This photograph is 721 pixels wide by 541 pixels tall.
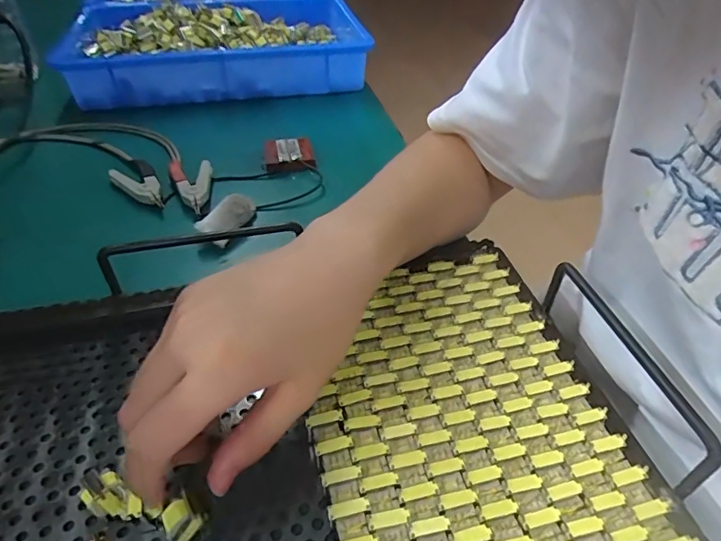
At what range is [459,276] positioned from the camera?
1.147 feet

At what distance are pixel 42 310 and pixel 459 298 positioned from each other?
27.2 cm

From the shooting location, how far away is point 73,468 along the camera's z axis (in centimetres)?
26.0

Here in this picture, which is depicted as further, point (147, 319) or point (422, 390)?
point (147, 319)

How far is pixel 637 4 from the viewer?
9.45 inches

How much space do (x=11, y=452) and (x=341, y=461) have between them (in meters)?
0.18

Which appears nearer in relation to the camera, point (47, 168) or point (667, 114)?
point (667, 114)

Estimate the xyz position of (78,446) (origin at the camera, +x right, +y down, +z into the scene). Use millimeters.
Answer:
(-153, 96, 269)

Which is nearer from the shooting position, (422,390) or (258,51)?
(422,390)

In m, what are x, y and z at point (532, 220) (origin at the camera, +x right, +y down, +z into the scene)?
(0.208, -0.061, 0.600)

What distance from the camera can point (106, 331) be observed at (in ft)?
1.07

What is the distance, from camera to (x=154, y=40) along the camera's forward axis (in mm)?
662

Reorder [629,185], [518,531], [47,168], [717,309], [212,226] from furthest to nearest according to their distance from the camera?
1. [47,168]
2. [212,226]
3. [629,185]
4. [717,309]
5. [518,531]

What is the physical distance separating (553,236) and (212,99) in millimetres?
452

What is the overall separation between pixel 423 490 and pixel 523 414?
0.234 feet

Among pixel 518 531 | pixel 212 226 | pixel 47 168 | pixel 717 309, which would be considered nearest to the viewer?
pixel 518 531

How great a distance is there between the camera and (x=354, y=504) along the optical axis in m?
0.23

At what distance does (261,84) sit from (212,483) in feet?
1.67

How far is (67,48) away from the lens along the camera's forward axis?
2.158ft

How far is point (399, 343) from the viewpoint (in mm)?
307

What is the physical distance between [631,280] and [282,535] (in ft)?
0.85

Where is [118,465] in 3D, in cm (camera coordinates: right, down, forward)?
(-12.8, 10.3, 26.3)

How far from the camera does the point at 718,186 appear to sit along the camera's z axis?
0.756 feet
